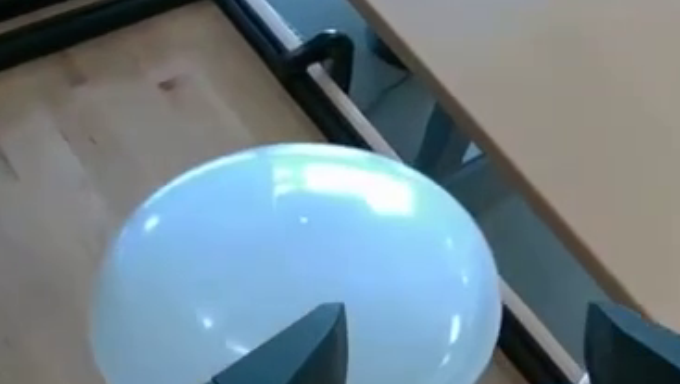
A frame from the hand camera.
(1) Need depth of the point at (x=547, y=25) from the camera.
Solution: Roughly 66 cm
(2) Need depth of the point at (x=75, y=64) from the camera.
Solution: Roughly 57 cm
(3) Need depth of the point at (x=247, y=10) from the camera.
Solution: Roughly 60 cm
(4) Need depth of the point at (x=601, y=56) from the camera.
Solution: Roughly 64 cm
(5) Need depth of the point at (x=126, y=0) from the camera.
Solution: Roughly 59 cm
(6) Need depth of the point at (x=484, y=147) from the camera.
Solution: Roughly 58 cm
